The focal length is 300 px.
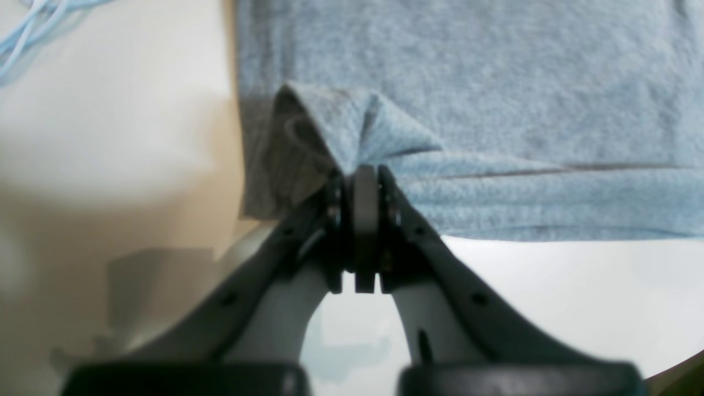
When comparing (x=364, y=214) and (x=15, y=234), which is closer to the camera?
(x=364, y=214)

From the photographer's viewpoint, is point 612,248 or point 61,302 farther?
point 612,248

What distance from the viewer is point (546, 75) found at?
186mm

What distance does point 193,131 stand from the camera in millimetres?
149

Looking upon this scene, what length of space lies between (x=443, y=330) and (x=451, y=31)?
0.563 ft

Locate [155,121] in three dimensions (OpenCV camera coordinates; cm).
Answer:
(-9.9, -3.9, 14.5)

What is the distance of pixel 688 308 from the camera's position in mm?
208

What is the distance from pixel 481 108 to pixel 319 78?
0.095m

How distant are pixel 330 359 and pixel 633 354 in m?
0.208

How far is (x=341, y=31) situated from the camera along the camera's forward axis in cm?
16.1

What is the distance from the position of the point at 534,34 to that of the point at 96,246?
0.907ft

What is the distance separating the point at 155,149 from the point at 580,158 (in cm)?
24.2

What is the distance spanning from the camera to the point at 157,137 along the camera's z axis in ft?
0.478

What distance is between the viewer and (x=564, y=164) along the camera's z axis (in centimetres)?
18.3

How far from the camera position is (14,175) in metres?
0.138

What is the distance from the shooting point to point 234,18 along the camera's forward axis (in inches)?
6.08

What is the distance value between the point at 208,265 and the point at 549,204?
194 millimetres

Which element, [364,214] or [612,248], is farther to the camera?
[612,248]

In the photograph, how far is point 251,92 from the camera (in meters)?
0.153

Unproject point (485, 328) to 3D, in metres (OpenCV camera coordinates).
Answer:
(0.024, 0.023, 0.055)

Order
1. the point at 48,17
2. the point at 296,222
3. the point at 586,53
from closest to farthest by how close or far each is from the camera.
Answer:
1. the point at 296,222
2. the point at 48,17
3. the point at 586,53

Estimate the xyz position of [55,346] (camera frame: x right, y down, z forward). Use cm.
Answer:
(-14.8, 7.1, 14.2)

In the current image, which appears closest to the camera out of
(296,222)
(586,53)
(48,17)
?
(296,222)
